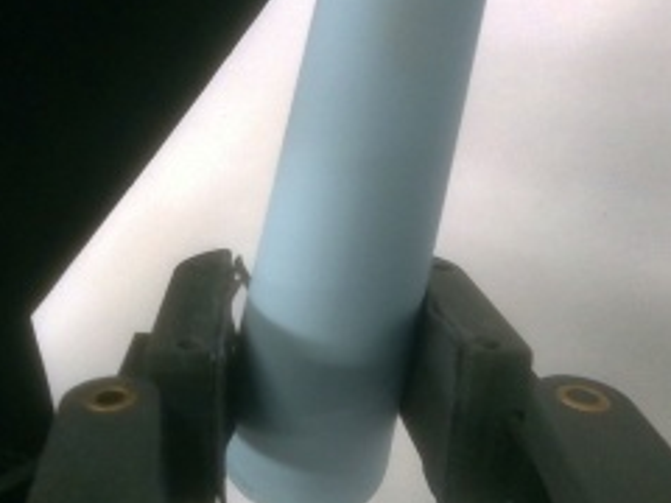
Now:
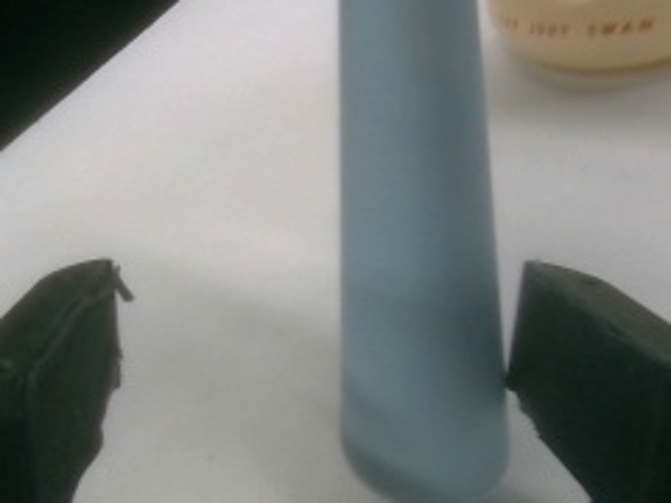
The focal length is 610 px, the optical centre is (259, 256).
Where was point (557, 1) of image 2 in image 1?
out of view
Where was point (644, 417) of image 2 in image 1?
on the gripper
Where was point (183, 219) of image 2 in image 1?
hidden
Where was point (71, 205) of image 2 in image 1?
[280, 121]
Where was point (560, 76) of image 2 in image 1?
out of view
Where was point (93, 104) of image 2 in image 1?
[285, 18]
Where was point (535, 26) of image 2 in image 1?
out of view
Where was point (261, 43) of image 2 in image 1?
out of view
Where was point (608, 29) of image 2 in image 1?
out of view
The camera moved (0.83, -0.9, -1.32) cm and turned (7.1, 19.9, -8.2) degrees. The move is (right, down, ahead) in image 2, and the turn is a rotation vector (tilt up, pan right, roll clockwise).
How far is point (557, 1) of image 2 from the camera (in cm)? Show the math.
Match in image 1: out of view, so can't triangulate
Depth ≈ 19.5 cm
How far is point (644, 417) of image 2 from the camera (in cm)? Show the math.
Match in image 1: it moves with the camera, so can't triangulate
Depth ≈ 7.0 cm
